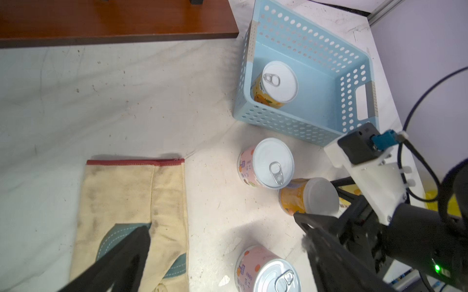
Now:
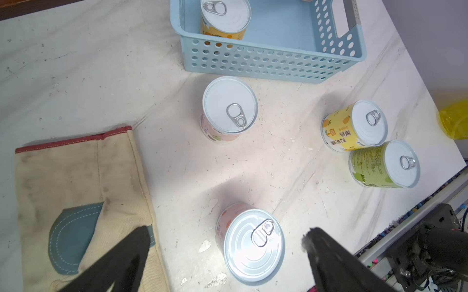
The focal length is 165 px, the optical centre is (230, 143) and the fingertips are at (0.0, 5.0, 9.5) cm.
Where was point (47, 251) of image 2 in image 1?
[95, 261]
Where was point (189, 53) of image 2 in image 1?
[245, 110]
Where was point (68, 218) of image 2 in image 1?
[118, 233]
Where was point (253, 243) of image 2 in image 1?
[276, 290]
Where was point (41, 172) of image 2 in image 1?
[104, 185]
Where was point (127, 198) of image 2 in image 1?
[171, 225]
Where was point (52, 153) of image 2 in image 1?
[116, 170]
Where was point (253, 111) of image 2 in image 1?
[290, 172]
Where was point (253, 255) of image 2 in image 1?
out of view
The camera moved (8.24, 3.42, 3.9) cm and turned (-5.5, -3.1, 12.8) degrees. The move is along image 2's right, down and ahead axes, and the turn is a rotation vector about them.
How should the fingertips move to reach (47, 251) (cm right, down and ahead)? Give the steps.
Match in image 1: (95, 261)
Lens distortion: small
Corrected for the turn = (95, 261) rotated by (5.5, 3.1, -12.8) degrees = (142, 258)
Shift in x = 142 − 47 = 95 px
Pixels from centre = 142 − 230 = -88 px
Depth = (focal length × move right − pixels from centre × move ahead) ÷ shift = (165 × 8.24 − (-88) × 3.9) ÷ 95 = (1359.6 − (-343.2)) ÷ 95 = 1702.8 ÷ 95 = 17.9 cm
Right of the camera ≈ -20.0 cm
Down from the camera ≈ 11.0 cm
From the fingertips = (right, down, depth) − fingertips = (-20.0, 11.0, 17.9) − (0.0, 5.0, 9.5) = (-20.0, 6.0, 8.4) cm
Between the fingers? no
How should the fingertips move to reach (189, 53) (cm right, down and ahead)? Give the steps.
Match in image 1: (245, 110)
Lens distortion: small
Corrected for the turn = (245, 110) rotated by (5.5, 3.1, -12.8) degrees = (245, 89)
Shift in x = 245 − 189 = 56 px
Pixels from centre = 245 − 230 = 15 px
Depth = (focal length × move right − pixels from centre × move ahead) ÷ shift = (165 × 8.24 − 15 × 3.9) ÷ 56 = (1359.6 − 58.5) ÷ 56 = 1301.1 ÷ 56 = 23.2 cm
Right of the camera ≈ -5.7 cm
Down from the camera ≈ -11.9 cm
From the fingertips = (right, down, depth) − fingertips = (-5.7, -11.9, 23.2) − (0.0, 5.0, 9.5) = (-5.7, -16.9, 13.7) cm
Between the fingers? no
